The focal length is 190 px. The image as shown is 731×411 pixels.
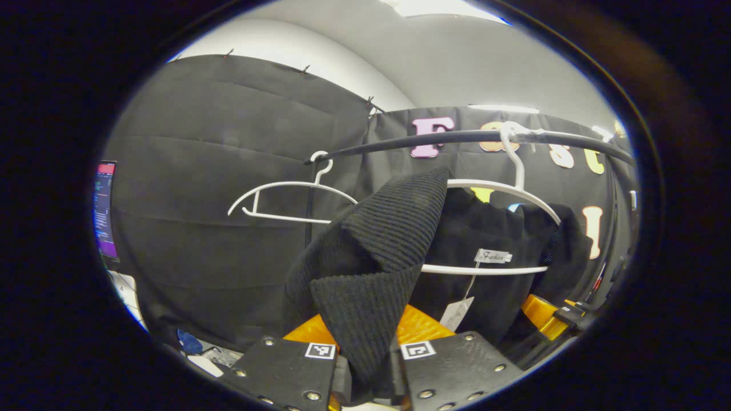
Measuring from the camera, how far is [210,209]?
59.8 cm

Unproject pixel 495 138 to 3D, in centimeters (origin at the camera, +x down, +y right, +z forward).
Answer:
(-10.0, 16.7, 17.3)

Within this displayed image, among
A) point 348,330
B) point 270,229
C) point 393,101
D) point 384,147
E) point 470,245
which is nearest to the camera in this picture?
point 348,330

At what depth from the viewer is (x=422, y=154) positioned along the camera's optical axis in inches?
42.42

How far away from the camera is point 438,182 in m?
0.118

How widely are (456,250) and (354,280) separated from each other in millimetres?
121

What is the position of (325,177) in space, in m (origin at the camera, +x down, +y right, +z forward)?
(-0.216, -0.250, 1.109)

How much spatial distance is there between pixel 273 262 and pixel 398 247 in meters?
0.957

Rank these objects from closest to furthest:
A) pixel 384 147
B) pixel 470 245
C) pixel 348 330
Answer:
pixel 348 330 < pixel 470 245 < pixel 384 147

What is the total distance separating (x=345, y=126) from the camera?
48.07 inches

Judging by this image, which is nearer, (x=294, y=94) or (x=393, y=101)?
(x=294, y=94)

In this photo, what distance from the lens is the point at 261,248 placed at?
79.8 cm

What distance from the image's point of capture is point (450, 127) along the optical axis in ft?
3.300

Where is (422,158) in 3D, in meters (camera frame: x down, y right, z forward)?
(-0.349, 0.366, 1.075)

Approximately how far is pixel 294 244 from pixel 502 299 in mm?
975

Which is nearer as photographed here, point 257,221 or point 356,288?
point 356,288

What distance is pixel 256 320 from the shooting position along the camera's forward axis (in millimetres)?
711

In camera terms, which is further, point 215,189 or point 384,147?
point 215,189

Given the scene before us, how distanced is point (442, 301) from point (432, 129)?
48.78 inches

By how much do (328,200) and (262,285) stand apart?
708 mm

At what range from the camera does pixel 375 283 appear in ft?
0.255

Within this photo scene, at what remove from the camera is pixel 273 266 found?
2.753 feet

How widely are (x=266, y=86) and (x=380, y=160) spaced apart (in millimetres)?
981
